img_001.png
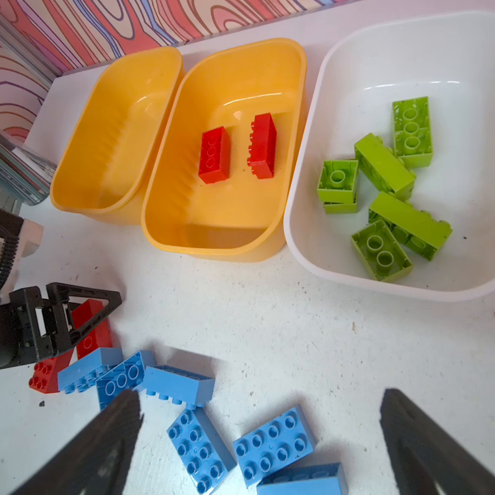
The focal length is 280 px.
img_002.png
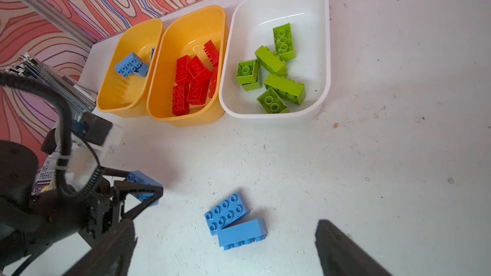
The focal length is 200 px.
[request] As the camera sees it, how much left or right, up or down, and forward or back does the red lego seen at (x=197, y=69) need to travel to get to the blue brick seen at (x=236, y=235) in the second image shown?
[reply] 0.069 m to the right, then 0.240 m down, then 0.125 m back
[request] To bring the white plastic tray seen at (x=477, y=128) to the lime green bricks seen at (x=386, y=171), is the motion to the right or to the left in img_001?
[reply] left
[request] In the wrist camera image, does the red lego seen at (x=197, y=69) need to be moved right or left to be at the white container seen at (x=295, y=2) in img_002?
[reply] right
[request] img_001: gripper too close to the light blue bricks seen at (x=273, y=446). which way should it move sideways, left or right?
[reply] left
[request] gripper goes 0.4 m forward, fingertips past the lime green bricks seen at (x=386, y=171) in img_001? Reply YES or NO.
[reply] YES
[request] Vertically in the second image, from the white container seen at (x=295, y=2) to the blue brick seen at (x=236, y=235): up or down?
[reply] down
